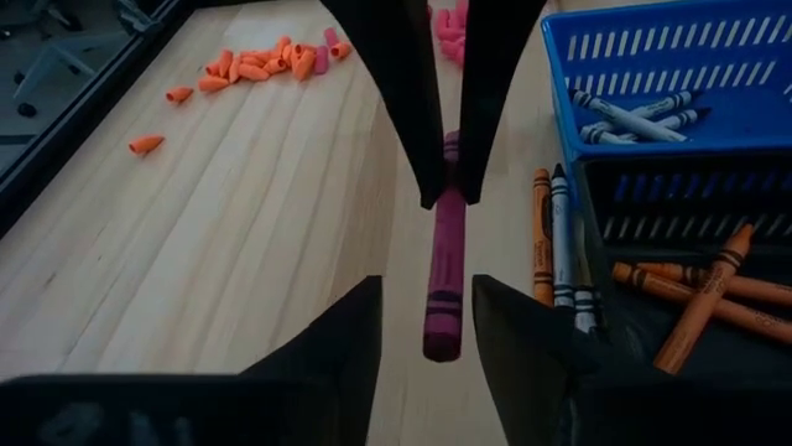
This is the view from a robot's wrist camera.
Query: How far apart are the fingertips and the magenta crayon near x=442, y=285? I need it in millimeters.
Result: 20 millimetres
